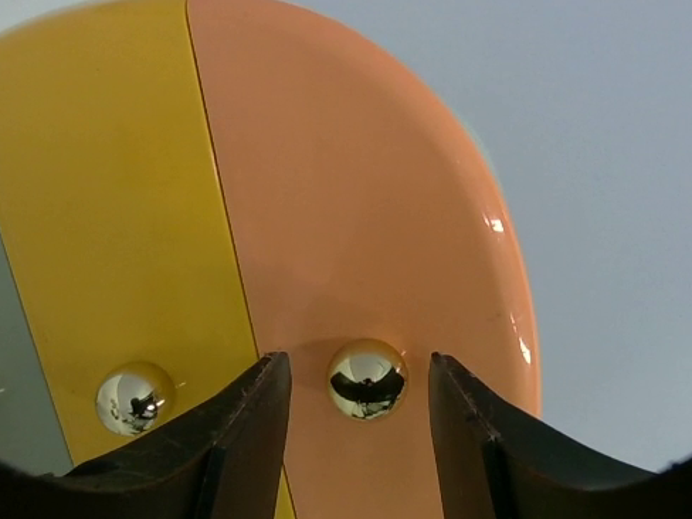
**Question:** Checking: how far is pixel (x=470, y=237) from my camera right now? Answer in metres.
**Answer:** roughly 0.146 meters

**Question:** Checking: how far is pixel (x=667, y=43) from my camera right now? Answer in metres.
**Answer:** roughly 0.400 meters

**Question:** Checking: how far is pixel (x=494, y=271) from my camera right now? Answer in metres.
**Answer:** roughly 0.147 meters

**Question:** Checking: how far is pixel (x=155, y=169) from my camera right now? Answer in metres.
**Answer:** roughly 0.161 meters

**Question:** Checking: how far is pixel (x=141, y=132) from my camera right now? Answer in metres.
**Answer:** roughly 0.159 meters

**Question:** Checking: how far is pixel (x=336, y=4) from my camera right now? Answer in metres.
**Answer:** roughly 0.452 meters

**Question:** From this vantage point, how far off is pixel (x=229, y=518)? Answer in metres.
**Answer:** roughly 0.088 meters

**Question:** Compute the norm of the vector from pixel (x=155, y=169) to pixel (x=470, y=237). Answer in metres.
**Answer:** roughly 0.090 meters

